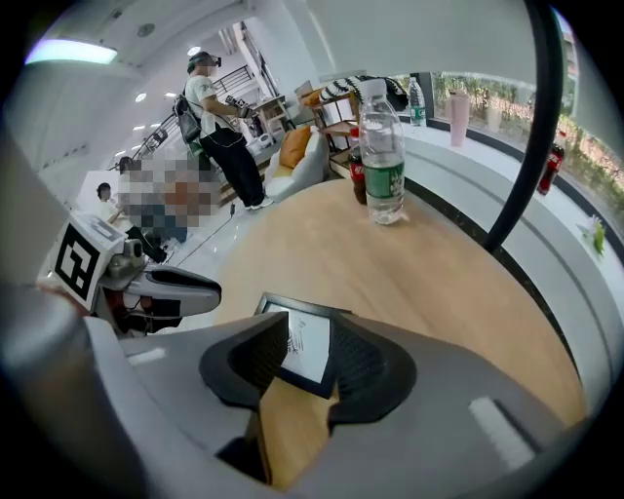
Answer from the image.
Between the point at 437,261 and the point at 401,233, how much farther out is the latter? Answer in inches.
2.1 inches
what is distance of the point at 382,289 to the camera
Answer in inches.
7.6 inches
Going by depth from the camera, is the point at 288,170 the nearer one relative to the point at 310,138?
no
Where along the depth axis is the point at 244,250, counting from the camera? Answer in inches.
14.5 inches
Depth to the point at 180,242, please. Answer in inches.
76.5 inches
